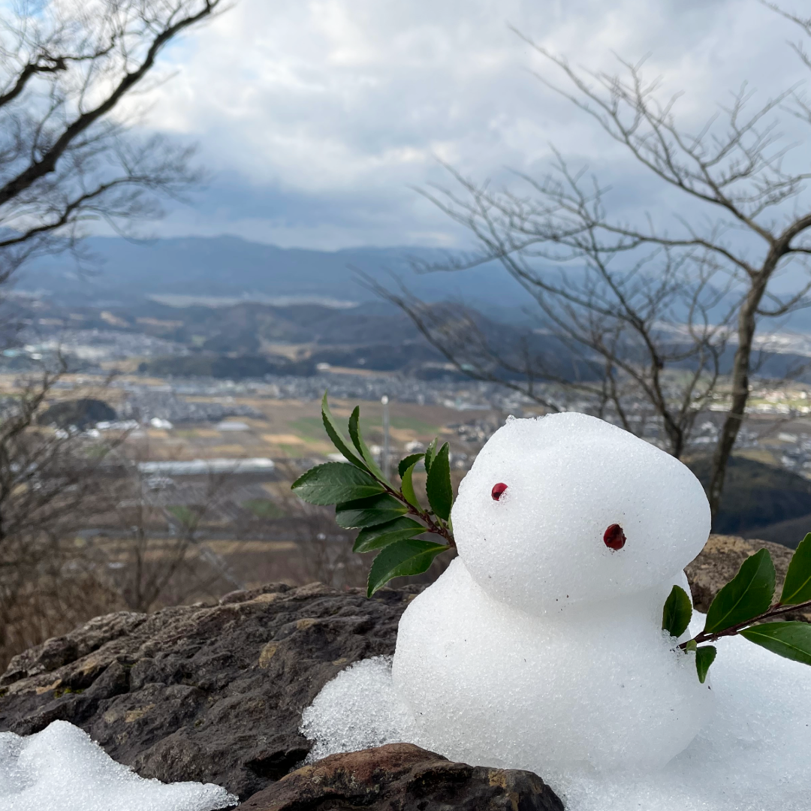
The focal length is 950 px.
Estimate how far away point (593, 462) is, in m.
0.468
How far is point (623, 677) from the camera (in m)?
0.468
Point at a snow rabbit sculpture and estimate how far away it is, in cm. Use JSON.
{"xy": [560, 605], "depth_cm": 46.7}
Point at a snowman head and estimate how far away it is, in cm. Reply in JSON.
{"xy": [576, 513], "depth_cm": 45.7}
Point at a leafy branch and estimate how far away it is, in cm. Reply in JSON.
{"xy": [383, 502], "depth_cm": 55.2}
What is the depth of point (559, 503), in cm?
45.9
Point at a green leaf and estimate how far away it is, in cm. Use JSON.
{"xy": [335, 484], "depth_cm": 54.0}
